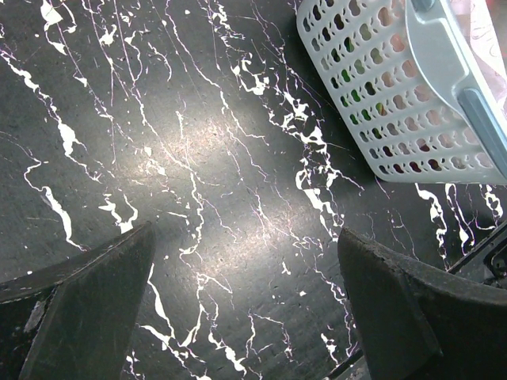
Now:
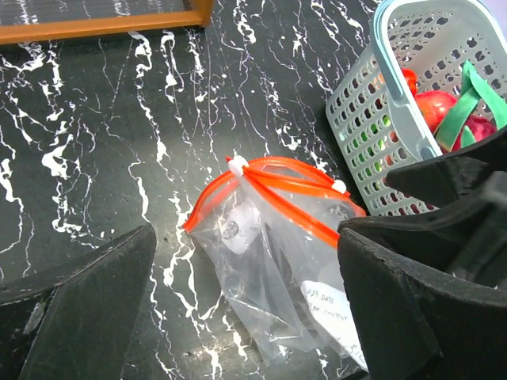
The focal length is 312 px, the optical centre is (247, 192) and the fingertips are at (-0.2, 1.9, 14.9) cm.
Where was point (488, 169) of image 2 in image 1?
out of view
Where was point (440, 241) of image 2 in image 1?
out of view
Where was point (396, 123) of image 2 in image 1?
[418, 48]
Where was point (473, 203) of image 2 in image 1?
out of view
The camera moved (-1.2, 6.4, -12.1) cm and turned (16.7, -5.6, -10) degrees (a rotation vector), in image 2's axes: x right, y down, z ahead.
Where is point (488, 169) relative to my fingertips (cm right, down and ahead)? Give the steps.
Same point in image 1: out of view, so can't triangulate
Estimated depth ≈ 22.4 cm
Right of the camera ≈ 17.6 cm
Down from the camera ≈ -1.6 cm
Offset = (right, down, depth) - fingertips = (17.6, -1.6, 22.4) - (-0.2, 1.9, 14.9) = (17.8, -3.5, 7.5) cm
Is that point where the fingertips would close? no
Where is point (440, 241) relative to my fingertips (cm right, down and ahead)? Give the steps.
Same point in image 1: out of view, so can't triangulate
Estimated depth ≈ 17.0 cm
Right of the camera ≈ 10.7 cm
Down from the camera ≈ 2.7 cm
Offset = (right, down, depth) - fingertips = (10.7, 2.7, 17.0) - (-0.2, 1.9, 14.9) = (10.9, 0.8, 2.1) cm
Is that point where the fingertips would close? no
